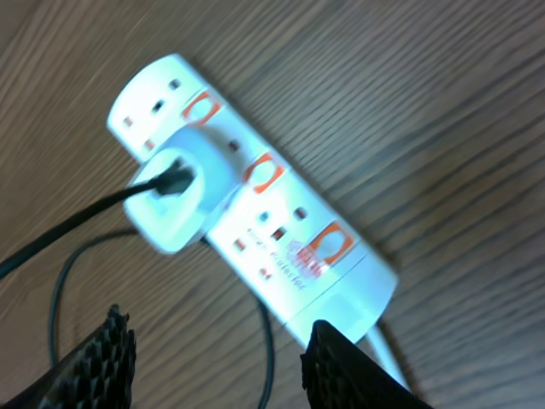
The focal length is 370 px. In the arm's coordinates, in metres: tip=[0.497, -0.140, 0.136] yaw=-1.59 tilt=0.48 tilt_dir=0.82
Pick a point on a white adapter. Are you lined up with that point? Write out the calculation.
White adapter: pixel (174, 219)
Spot straight below the gripper: (305, 243)
Error right in the image ≈ -0.065 m
Error up in the image ≈ 0.013 m
Image right, in the arm's axes = (cos(yaw), sin(yaw)) = (cos(-1.59), sin(-1.59)) = (-0.019, -1.000)
Image up, in the arm's axes = (-sin(yaw), cos(yaw)) = (1.000, -0.019)
Move = error right * image right + error up * image up = -0.065 * (-0.019, -1.000) + 0.013 * (1.000, -0.019) = (0.014, 0.065) m
New position = tip + move = (0.497, -0.140) + (0.014, 0.065) = (0.511, -0.075) m
Length of the move = sqrt(0.014^2 + 0.065^2) = 0.066 m
Lined up (within 0.02 m)? 0.066 >= 0.02, so no
